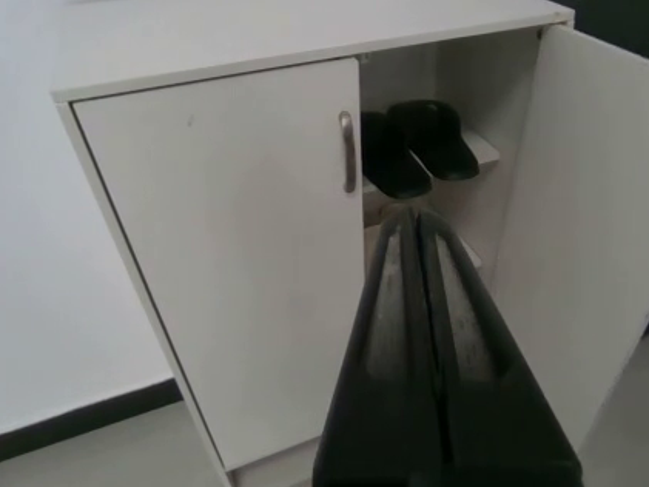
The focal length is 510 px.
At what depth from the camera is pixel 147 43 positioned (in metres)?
0.426

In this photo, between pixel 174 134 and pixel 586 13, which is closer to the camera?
pixel 174 134

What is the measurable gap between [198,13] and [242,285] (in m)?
0.265

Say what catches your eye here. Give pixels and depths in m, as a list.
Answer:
- cabinet (224, 256): 0.488 m
- black slippers (421, 139): 0.652 m

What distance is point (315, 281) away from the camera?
1.803ft

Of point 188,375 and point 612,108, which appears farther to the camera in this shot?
point 188,375

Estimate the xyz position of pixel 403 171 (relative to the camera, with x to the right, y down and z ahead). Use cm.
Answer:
(9.2, -8.4, 58.9)

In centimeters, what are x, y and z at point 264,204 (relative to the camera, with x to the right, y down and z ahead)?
(-5.4, -3.6, 46.9)

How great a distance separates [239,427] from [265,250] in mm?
287

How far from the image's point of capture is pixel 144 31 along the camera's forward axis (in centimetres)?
45.6

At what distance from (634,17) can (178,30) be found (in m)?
0.508

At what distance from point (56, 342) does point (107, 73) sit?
1.910 ft

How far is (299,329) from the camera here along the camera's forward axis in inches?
23.20

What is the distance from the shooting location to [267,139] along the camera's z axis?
43.2 centimetres

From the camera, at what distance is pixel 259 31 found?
0.434 meters

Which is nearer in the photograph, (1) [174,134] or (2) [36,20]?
(1) [174,134]

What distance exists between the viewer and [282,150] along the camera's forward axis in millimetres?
443

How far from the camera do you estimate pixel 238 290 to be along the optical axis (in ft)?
1.703
